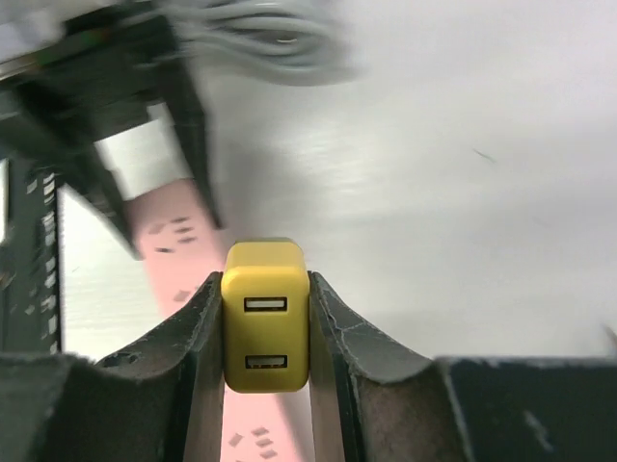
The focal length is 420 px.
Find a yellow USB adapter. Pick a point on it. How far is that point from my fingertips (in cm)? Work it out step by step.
Where the fingertips would meet: at (267, 279), depth ≈ 15.0 cm
Yellow USB adapter: at (264, 314), depth ≈ 12.1 cm
Ahead = object depth - fingertip depth = 12.1 - 15.0 = -2.9 cm
Right of the fingertips ≈ 0.0 cm
Down from the fingertips ≈ 0.7 cm
Total distance = sqrt(ahead^2 + right^2 + down^2) = sqrt((-2.9)^2 + 0.0^2 + 0.7^2) = 3.0 cm
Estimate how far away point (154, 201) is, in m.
0.24
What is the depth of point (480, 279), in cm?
23.9
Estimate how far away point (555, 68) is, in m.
0.24
